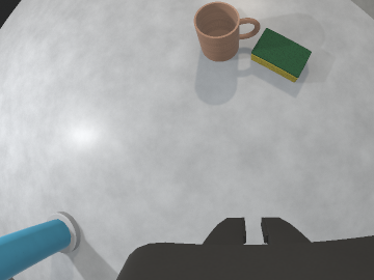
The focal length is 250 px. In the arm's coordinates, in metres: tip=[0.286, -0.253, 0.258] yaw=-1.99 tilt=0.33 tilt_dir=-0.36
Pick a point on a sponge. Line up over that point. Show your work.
Sponge: pixel (280, 55)
Going straight down, the gripper lands at: (239, 179)
Error right in the picture ≈ 0.073 m
Error up in the picture ≈ 0.214 m
Picture right, in the arm's axes = (cos(yaw), sin(yaw)) = (cos(-1.99), sin(-1.99)) = (-0.407, -0.913)
Picture up, in the arm's axes = (-sin(yaw), cos(yaw)) = (0.913, -0.407)
Move = error right * picture right + error up * picture up = 0.073 * (-0.407, -0.913) + 0.214 * (0.913, -0.407) = (0.166, -0.154) m
Target = tip + move = (0.286, -0.253) + (0.166, -0.154) = (0.452, -0.407) m
Length of the move = sqrt(0.166^2 + (-0.154)^2) = 0.226 m
Lined up already (within 0.02 m)? 0.226 >= 0.02, so no
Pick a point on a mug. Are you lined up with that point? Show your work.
Mug: pixel (219, 25)
Going straight down, the gripper lands at: (239, 179)
Error right in the picture ≈ -0.034 m
Error up in the picture ≈ 0.284 m
Picture right, in the arm's axes = (cos(yaw), sin(yaw)) = (cos(-1.99), sin(-1.99)) = (-0.407, -0.913)
Picture up, in the arm's axes = (-sin(yaw), cos(yaw)) = (0.913, -0.407)
Move = error right * picture right + error up * picture up = -0.034 * (-0.407, -0.913) + 0.284 * (0.913, -0.407) = (0.273, -0.085) m
Target = tip + move = (0.286, -0.253) + (0.273, -0.085) = (0.559, -0.338) m
Length of the move = sqrt(0.273^2 + (-0.085)^2) = 0.286 m
Lined up (within 0.02 m)? 0.286 >= 0.02, so no
